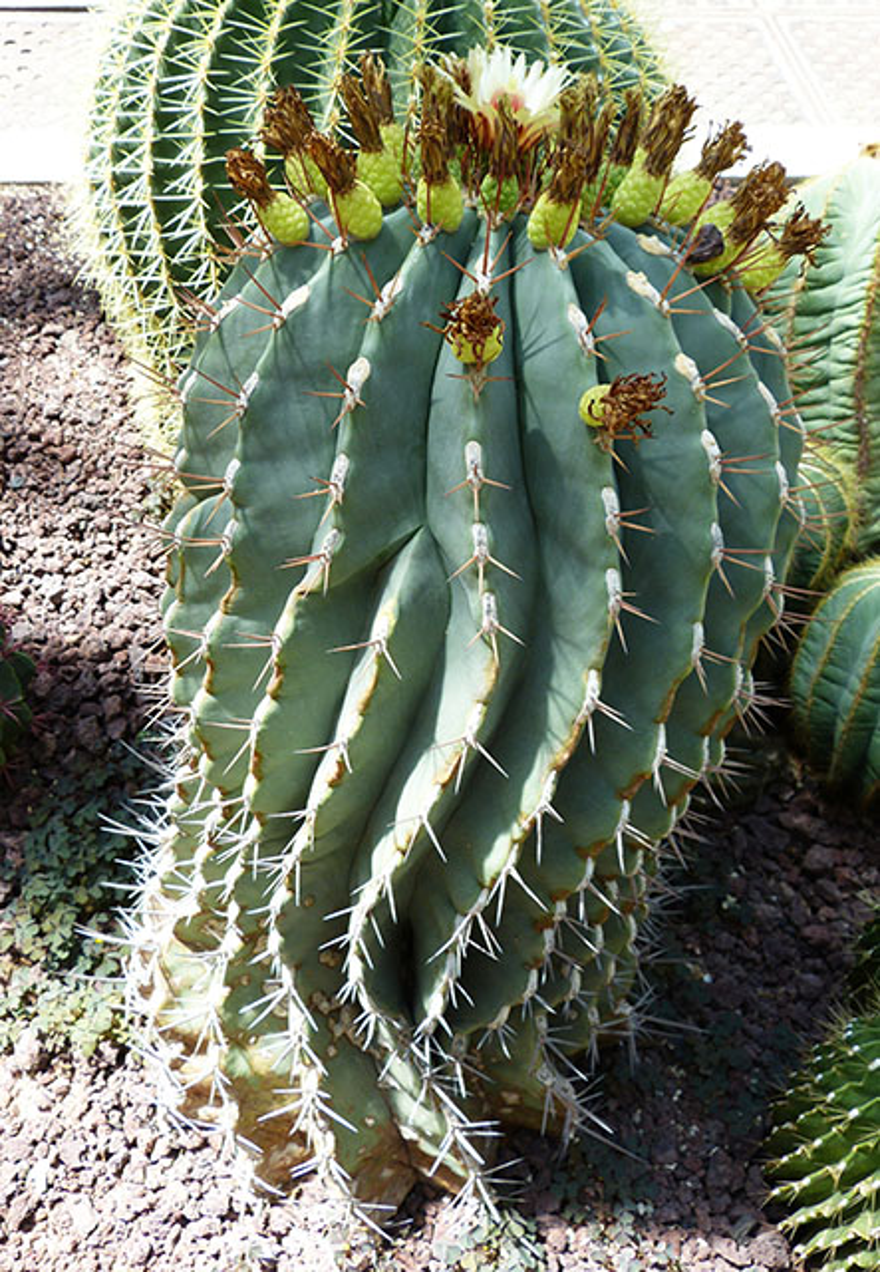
How wide do my fingers need to spread to hold the white cactus flower seen at 513,88? Round it.
=> 0.04 meters
the brown dried bloom seen at 668,130, width
Round it.
=> 0.02 meters
Estimate the distance that separates the white cactus flower seen at 513,88 and the brown dried bloom seen at 668,130. Round it.
=> 0.07 meters
What is the length of the brown dried bloom seen at 668,130 at its widest or tallest, whichever is longer? Round it.
=> 0.04 meters
i need the depth for the brown dried bloom seen at 668,130
Round it.
=> 0.78 meters
How far away from the viewer does the white cactus flower seen at 513,88 sit? Round it.
=> 0.77 meters
